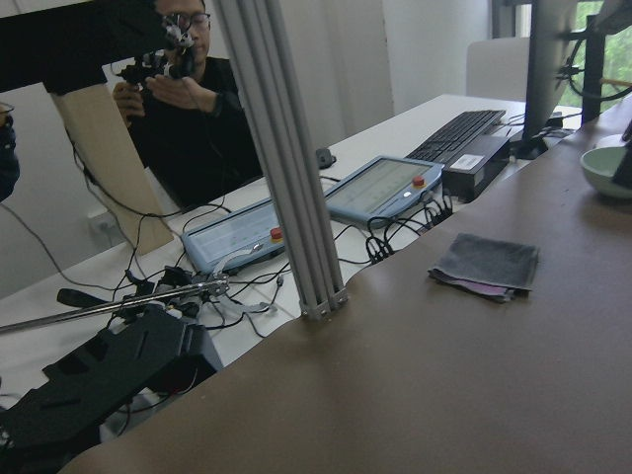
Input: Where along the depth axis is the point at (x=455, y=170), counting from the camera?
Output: About 37 in
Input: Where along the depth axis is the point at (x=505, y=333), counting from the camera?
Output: About 21 in
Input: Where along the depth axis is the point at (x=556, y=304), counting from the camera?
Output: About 22 in
